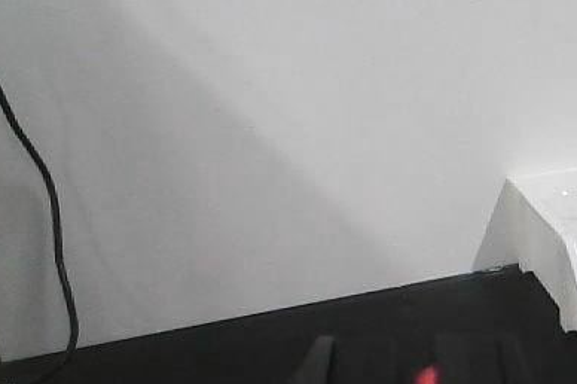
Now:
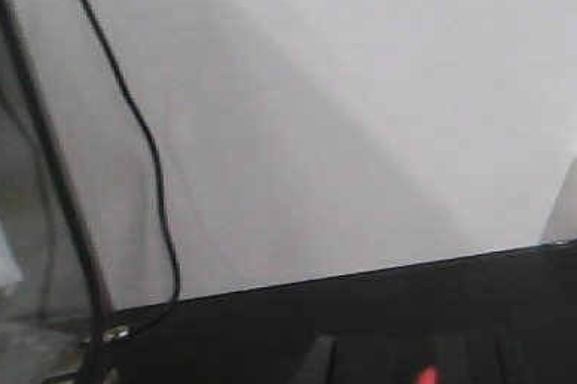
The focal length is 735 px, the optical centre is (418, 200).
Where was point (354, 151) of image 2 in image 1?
[271, 180]
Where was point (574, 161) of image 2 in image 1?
[506, 185]
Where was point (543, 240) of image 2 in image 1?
[476, 267]
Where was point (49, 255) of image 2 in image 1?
out of view
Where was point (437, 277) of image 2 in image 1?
[364, 311]
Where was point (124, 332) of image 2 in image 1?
out of view
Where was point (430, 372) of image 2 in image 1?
on the gripper
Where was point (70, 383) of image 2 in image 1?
out of view
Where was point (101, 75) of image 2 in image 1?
out of view
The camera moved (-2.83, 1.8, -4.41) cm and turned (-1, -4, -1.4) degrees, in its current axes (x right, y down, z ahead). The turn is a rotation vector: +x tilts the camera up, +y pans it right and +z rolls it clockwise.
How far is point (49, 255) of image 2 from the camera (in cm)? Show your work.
Same point in image 1: out of view, so can't triangulate
Depth ≈ 70.9 cm
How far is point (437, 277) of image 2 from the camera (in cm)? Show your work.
Same point in image 1: (364, 311)
Lens distortion: small
Without the rotation = (364, 311) rotated by (1, 4, 1.4) degrees = (413, 297)
Parallax in x = 413 - 437 = -24 px
Pixels from centre = 413 - 418 = -5 px
Depth = (focal length * move right - pixels from centre * move ahead) / parallax = (735 * (-2.83) - (-5) * (-4.41)) / (-24) = (-2080.05 - 22.05) / (-24) = -2102.1 / (-24) = 87.6 cm
